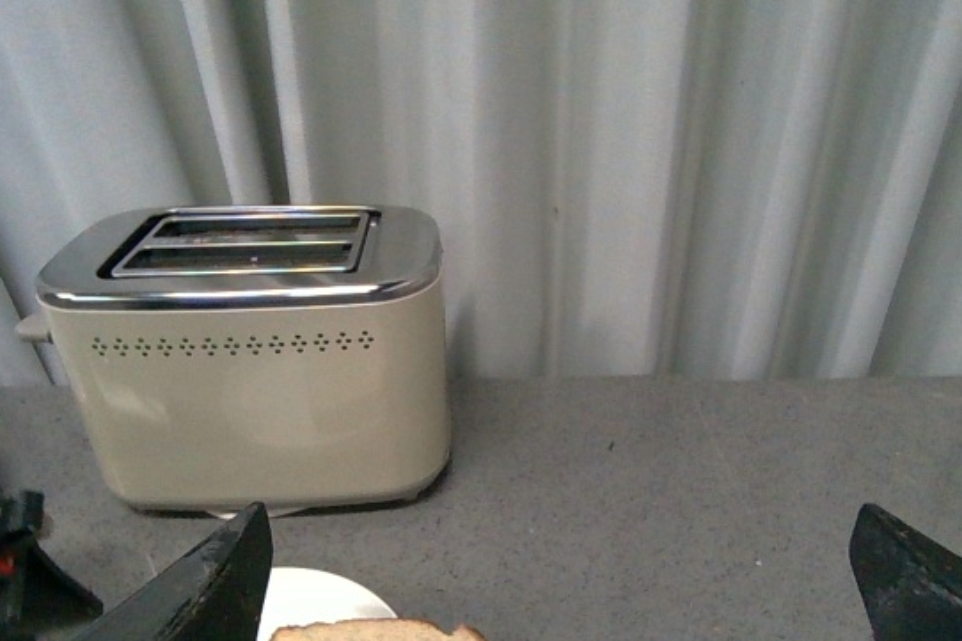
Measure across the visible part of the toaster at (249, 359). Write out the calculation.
True size ≈ 23.8 cm
Endpoints: (64, 364), (443, 354)
Size in pixels = √((443 - 64)² + (364 - 354)²) = 379 px
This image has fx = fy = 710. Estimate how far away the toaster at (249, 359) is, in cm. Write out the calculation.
Distance from the camera = focal length · true size / size in pixels = 710 · 23.8 / 379 = 44.6 cm
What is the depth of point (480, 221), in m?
0.604
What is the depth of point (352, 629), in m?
0.395
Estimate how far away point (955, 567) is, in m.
0.083
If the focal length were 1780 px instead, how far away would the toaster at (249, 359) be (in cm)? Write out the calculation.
Distance from the camera = focal length · true size / size in pixels = 1780 · 23.8 / 379 = 111.8 cm
